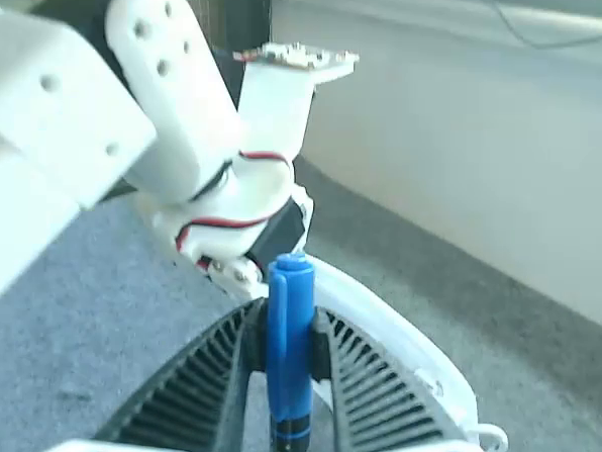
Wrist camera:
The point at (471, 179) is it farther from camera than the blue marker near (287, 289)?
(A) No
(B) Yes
B
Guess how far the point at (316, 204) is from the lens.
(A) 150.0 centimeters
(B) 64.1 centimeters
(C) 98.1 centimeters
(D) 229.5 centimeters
B
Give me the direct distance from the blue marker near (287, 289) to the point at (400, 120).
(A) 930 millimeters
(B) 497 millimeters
B
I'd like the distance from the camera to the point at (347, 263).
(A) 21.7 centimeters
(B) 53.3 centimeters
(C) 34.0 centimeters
B
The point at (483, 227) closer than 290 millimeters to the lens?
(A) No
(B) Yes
A
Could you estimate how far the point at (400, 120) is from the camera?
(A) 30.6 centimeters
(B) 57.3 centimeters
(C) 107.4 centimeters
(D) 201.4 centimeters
B
